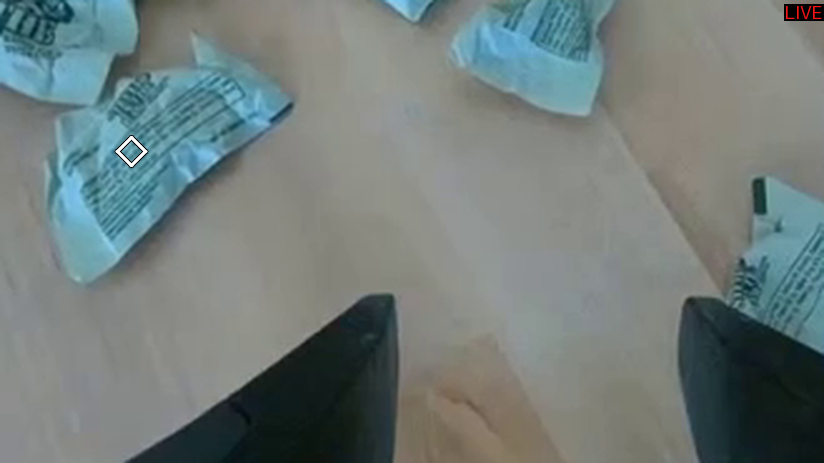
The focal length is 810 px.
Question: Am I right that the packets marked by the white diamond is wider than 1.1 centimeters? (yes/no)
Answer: yes

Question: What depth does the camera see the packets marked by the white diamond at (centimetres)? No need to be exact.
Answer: 16

